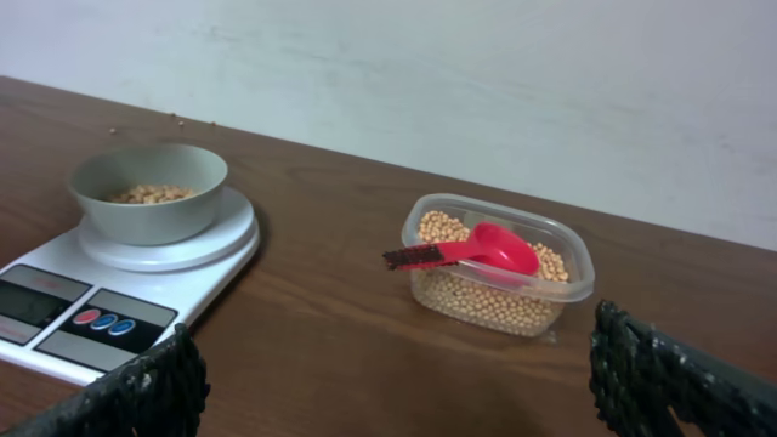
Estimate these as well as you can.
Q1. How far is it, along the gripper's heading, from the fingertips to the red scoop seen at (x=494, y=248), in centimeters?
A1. 21.2 centimeters

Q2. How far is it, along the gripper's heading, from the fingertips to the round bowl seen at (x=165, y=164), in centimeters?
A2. 29.1 centimeters

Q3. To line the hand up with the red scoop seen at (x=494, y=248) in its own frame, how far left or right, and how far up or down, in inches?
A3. right 3.5 inches, then down 3.4 inches

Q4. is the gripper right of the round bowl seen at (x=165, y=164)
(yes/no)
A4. yes

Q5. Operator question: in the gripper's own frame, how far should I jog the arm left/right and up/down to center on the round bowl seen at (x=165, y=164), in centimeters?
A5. left 21.3 centimeters, then down 4.0 centimeters

